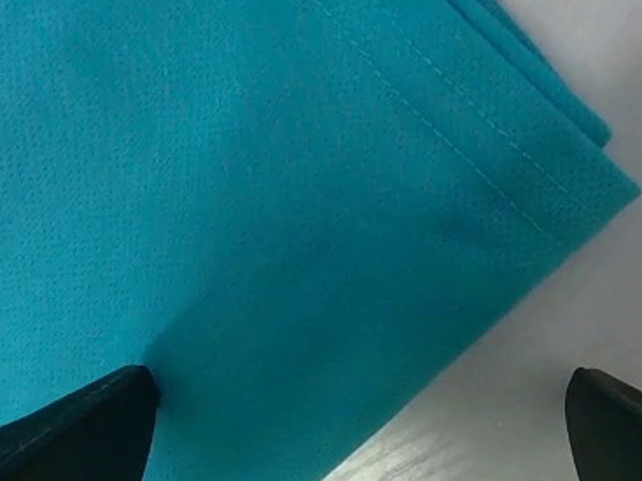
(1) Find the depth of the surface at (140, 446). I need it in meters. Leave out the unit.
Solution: 0.14
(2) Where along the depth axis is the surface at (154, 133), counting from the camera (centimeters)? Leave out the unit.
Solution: 15
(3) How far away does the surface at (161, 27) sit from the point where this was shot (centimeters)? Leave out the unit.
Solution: 14
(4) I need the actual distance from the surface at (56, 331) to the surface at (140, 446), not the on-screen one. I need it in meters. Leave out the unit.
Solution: 0.04
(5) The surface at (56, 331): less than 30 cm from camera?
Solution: yes
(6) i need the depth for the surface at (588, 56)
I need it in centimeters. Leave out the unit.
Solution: 13
